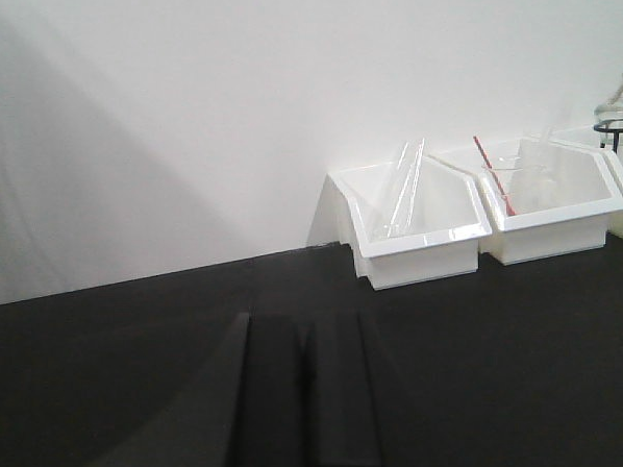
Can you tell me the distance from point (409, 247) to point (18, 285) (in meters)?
0.589

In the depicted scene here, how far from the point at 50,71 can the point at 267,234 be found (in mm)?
379

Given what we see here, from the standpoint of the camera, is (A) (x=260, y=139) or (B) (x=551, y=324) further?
(A) (x=260, y=139)

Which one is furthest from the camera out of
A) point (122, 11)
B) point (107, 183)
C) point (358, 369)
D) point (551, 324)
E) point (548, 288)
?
point (107, 183)

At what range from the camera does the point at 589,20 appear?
75.7 centimetres

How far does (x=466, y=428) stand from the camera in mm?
386

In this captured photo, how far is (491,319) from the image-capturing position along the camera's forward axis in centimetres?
51.9

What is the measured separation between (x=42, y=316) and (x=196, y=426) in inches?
28.74

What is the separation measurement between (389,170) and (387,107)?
93mm

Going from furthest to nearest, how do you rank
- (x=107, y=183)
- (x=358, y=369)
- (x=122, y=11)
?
1. (x=107, y=183)
2. (x=122, y=11)
3. (x=358, y=369)

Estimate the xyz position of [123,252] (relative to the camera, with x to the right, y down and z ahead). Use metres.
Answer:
(-0.286, 0.029, 0.780)

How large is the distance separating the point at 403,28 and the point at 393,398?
0.728 meters

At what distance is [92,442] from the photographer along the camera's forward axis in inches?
17.40

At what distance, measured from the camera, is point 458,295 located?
0.574 m

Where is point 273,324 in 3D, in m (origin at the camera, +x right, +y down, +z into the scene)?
(-0.008, 0.019, 0.109)

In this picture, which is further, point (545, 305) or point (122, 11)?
point (122, 11)

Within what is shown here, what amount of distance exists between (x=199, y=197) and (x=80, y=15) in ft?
0.957

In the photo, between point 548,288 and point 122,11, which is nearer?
point 548,288

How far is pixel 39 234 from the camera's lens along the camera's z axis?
0.758 m

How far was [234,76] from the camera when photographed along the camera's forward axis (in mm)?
725

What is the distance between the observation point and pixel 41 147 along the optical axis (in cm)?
72.4

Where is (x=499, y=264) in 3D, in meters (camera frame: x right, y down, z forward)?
(0.228, 0.037, 0.633)

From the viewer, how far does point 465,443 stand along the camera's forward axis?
372 millimetres
